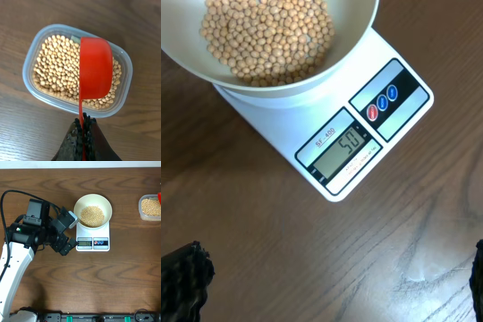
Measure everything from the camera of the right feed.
> What would it take, sideways and vertically, for the arm to point at the bowl at column 357, row 21 (cm)?
1.1cm to the right and 7.1cm up should do it.
> What is the projected distance from the fingertips to the bowl at column 357, row 21 along the approach direction (cm)?
18.0cm in the pointing direction.
